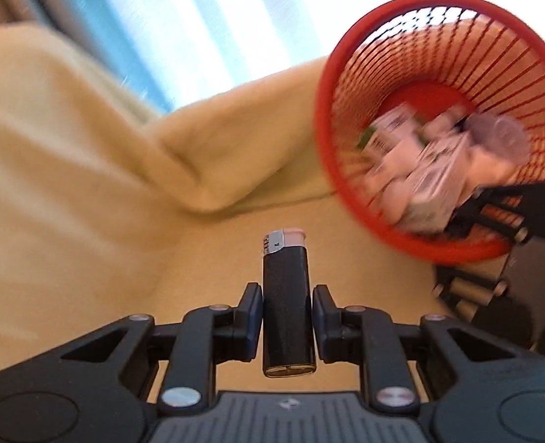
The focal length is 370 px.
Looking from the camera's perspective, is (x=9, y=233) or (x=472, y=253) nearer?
(x=472, y=253)

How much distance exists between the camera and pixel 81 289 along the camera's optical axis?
0.35 m

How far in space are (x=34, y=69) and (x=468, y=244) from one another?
1.514 feet

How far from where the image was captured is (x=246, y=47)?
0.47 m

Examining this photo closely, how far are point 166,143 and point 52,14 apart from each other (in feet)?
1.02

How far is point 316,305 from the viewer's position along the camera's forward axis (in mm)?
117

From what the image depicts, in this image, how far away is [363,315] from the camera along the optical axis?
100 millimetres

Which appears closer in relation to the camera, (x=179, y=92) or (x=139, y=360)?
(x=139, y=360)

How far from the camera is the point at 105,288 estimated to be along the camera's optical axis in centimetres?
38.9

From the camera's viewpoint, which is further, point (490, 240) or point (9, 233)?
point (9, 233)

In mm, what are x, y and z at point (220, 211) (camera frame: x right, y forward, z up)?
(-78, 544, 15)

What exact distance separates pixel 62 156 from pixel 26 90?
88 millimetres

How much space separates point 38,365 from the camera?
65mm

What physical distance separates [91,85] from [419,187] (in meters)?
0.39

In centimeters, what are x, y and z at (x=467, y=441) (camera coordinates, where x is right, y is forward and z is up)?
(3.2, 4.7, -3.7)

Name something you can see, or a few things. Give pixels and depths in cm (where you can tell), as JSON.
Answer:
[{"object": "pale yellow fabric-covered sofa", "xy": [53, 205], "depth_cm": 33.8}, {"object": "round red plastic mesh basket", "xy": [402, 235]}]

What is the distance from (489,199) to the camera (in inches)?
8.98

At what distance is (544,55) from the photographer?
0.631 ft
